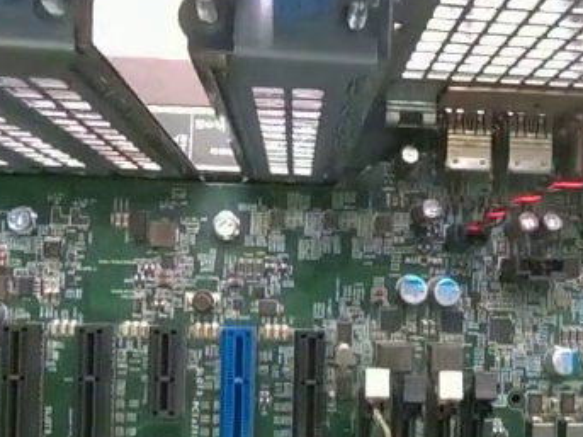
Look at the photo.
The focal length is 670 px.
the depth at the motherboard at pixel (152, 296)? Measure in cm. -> 19.9 cm
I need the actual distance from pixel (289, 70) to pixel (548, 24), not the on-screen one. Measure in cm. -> 5.8 cm
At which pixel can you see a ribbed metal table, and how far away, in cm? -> ribbed metal table not found
